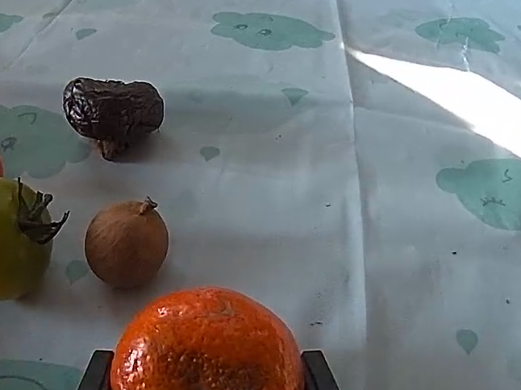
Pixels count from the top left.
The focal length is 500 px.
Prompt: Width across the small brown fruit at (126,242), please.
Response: About 2.4 cm across.

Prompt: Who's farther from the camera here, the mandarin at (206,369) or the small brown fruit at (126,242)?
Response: The small brown fruit is the farther one.

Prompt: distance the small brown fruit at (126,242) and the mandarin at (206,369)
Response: My estimate is 5.1 cm.

